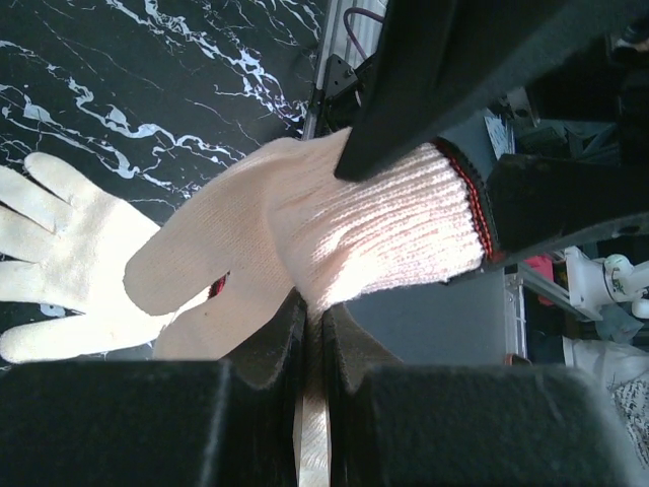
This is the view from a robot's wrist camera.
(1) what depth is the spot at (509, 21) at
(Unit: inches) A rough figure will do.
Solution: approx. 4 in
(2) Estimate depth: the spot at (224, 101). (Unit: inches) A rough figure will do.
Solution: approx. 17 in
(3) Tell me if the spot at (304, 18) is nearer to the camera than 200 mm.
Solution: no
